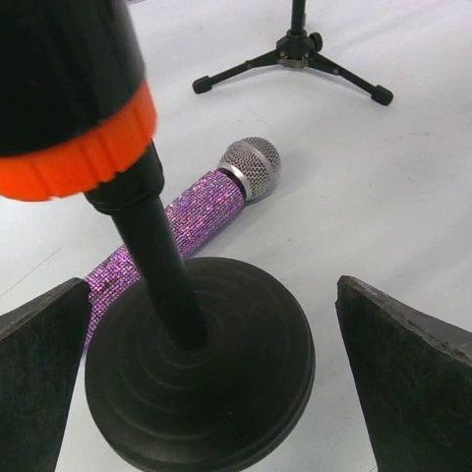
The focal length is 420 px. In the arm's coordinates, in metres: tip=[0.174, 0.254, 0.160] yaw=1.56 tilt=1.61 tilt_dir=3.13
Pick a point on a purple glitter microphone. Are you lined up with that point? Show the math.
Purple glitter microphone: pixel (206, 206)
Where the gripper would land if lowered straight down: (234, 424)
Error right in the picture: about -0.015 m
Error up in the picture: about 0.147 m
Picture right, in the arm's axes = (cos(yaw), sin(yaw)) = (cos(1.56), sin(1.56)) = (0.011, 1.000)
Picture up, in the arm's axes = (-sin(yaw), cos(yaw)) = (-1.000, 0.011)
Move = error right * picture right + error up * picture up = -0.015 * (0.011, 1.000) + 0.147 * (-1.000, 0.011) = (-0.147, -0.013) m
Goal = tip + move = (0.174, 0.254) + (-0.147, -0.013) = (0.027, 0.241) m
Distance to move = sqrt((-0.147)^2 + (-0.013)^2) = 0.148 m
Lined up (within 0.02 m)? 0.148 >= 0.02, so no
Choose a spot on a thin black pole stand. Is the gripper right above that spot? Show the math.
Thin black pole stand: pixel (295, 54)
Where the gripper would land if lowered straight down: (234, 424)
Error right in the picture: about 0.084 m
Error up in the picture: about 0.391 m
Picture right, in the arm's axes = (cos(yaw), sin(yaw)) = (cos(1.56), sin(1.56)) = (0.011, 1.000)
Picture up, in the arm's axes = (-sin(yaw), cos(yaw)) = (-1.000, 0.011)
Move = error right * picture right + error up * picture up = 0.084 * (0.011, 1.000) + 0.391 * (-1.000, 0.011) = (-0.390, 0.088) m
Goal = tip + move = (0.174, 0.254) + (-0.390, 0.088) = (-0.216, 0.342) m
Distance to move = sqrt((-0.390)^2 + 0.088^2) = 0.400 m
Lined up (within 0.02 m)? 0.400 >= 0.02, so no
